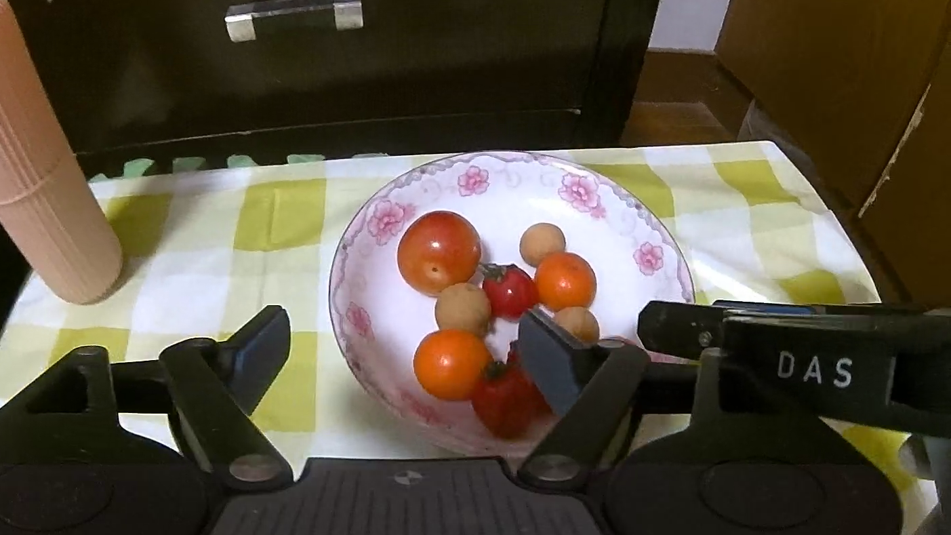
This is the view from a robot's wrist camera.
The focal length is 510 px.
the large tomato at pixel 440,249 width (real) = 43 mm
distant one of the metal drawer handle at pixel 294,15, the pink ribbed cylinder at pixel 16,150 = the metal drawer handle
